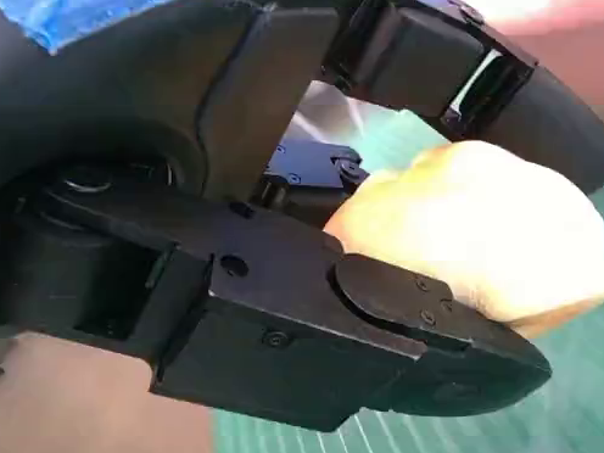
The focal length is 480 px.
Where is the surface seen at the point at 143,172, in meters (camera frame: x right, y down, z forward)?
(-0.022, -0.008, 0.068)

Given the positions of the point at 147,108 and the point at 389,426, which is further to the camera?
the point at 389,426

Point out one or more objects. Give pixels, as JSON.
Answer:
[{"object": "roll", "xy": [481, 241]}]

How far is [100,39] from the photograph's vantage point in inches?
2.05

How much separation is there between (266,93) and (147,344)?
40mm

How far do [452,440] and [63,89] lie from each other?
0.565 feet

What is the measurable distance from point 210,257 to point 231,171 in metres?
0.02

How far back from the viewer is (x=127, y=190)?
63mm

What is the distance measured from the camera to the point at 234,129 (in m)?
0.07

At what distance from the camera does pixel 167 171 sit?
7.0 cm

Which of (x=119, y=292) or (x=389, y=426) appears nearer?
(x=119, y=292)

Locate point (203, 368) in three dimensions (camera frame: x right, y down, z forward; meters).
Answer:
(-0.014, 0.020, 0.068)

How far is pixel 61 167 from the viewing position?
60mm

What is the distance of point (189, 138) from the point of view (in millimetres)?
67

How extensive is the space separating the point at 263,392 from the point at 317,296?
0.02m

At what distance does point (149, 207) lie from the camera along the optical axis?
6.3 centimetres

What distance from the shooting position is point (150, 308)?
0.214 feet

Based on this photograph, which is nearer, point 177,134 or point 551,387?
point 177,134
